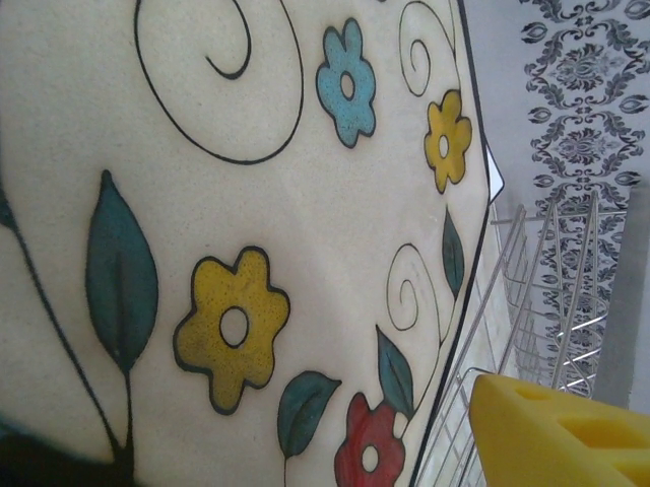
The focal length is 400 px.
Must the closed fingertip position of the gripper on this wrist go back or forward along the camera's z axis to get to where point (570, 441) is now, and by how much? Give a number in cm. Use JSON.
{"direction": "back", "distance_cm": 3.1}

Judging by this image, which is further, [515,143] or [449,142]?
[515,143]

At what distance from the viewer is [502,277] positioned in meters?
0.40

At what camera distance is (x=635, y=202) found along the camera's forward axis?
11.18 inches

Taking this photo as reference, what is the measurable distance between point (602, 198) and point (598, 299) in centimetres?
12.5

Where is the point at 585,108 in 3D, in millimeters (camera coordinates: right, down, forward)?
(188, -98, 277)

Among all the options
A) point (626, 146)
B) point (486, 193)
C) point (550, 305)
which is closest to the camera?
point (486, 193)

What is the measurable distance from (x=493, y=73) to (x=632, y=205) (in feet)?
0.45

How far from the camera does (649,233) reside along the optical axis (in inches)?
10.20

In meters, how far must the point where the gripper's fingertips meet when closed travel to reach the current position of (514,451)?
0.04

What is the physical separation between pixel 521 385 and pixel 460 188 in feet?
0.46

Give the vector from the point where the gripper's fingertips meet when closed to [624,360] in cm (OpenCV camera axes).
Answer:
(15.4, 2.4, 10.7)

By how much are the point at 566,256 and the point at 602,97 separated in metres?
0.15

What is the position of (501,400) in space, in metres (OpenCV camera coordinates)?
(0.037, 0.031, 0.080)

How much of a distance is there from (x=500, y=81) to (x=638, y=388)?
0.22 meters

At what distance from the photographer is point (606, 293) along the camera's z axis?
0.38 m

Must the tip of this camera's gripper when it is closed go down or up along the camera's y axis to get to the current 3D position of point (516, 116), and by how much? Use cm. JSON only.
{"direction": "up", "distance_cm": 13.5}

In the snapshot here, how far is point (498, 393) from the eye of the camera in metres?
0.08

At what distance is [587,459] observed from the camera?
5.8 centimetres

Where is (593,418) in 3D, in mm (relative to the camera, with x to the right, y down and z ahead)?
(49, 31, 71)

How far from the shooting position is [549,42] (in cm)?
26.1

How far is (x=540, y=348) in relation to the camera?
1.550 ft

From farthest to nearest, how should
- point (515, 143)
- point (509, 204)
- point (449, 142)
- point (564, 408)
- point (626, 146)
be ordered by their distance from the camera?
1. point (509, 204)
2. point (515, 143)
3. point (626, 146)
4. point (449, 142)
5. point (564, 408)

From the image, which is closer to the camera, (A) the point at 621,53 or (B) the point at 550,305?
(A) the point at 621,53

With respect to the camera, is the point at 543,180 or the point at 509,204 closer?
the point at 543,180

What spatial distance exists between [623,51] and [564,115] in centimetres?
5.0

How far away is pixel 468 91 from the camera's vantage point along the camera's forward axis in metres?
0.20
